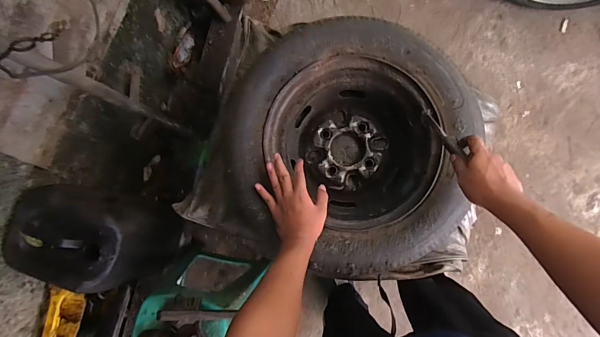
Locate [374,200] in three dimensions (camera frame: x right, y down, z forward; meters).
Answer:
(0.159, 0.069, 0.730)

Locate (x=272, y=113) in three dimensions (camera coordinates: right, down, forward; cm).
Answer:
(-5.2, -10.5, 65.7)

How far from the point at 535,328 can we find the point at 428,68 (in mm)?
1094

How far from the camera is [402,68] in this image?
65.4 cm

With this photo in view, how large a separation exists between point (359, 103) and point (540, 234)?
17.48 inches

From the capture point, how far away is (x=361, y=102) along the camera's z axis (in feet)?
2.497

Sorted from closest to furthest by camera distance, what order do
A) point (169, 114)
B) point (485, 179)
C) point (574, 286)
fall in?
point (574, 286), point (485, 179), point (169, 114)

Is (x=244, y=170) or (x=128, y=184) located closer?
(x=244, y=170)

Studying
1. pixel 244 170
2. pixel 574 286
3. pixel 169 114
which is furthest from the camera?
pixel 169 114

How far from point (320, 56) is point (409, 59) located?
16.6cm

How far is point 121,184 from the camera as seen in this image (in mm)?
1178

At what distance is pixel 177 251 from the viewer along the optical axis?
1.178 meters

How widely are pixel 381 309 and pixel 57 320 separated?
1.021 meters

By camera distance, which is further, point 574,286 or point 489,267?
point 489,267

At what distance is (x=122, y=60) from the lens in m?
1.089

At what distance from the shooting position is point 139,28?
112.0cm

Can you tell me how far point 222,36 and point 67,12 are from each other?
50.0 cm

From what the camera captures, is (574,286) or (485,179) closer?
(574,286)

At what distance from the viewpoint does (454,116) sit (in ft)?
2.091

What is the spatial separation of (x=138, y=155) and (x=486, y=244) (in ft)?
4.246

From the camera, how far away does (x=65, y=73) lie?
70.8 cm

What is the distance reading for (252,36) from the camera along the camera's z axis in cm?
80.7

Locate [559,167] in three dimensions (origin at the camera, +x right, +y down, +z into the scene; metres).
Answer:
(0.932, -0.004, 1.237)
